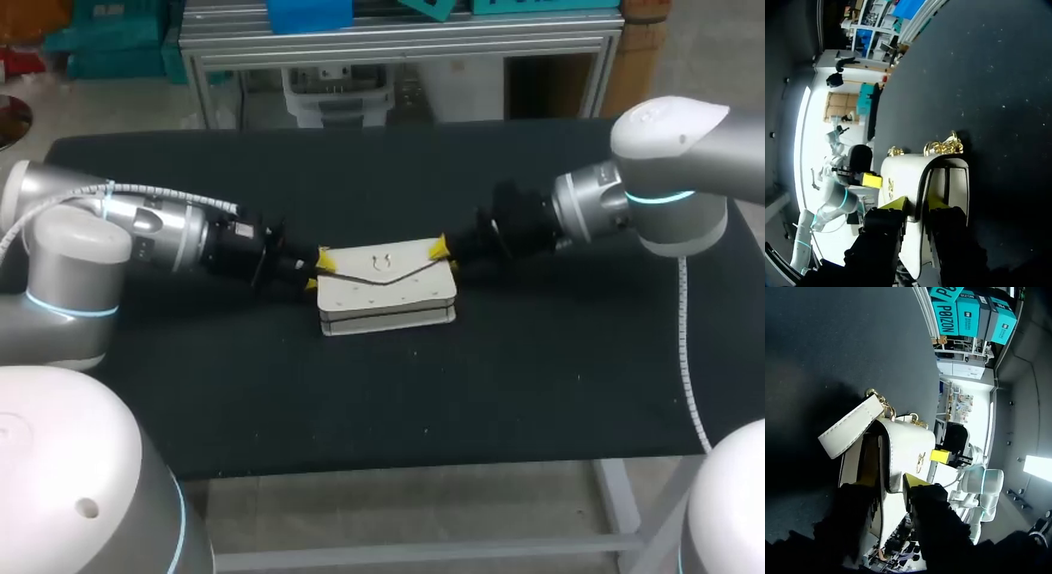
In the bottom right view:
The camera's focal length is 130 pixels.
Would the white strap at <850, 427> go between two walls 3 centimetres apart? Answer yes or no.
yes
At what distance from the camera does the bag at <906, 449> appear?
13 centimetres.
